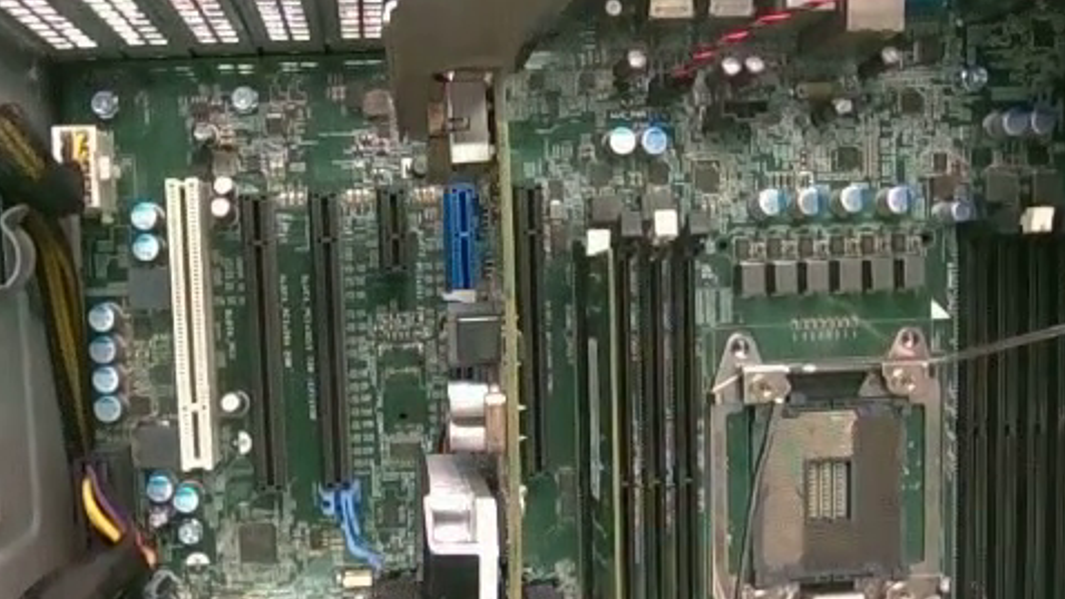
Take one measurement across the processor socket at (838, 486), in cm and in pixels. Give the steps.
Physical size ≈ 7.9 cm
Edge pixels: (710, 490), (943, 484)
Apparent size = √((943 - 710)² + (490 - 484)²) = 233 px
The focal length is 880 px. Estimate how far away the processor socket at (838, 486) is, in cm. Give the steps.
Distance from the camera = focal length × physical size / apparent size = 880 × 7.9 / 233 = 29.8 cm
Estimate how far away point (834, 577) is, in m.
0.28
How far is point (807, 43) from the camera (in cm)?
26.6
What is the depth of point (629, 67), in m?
0.26
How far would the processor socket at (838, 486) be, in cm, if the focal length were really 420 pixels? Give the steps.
Distance from the camera = focal length × physical size / apparent size = 420 × 7.9 / 233 = 14.2 cm
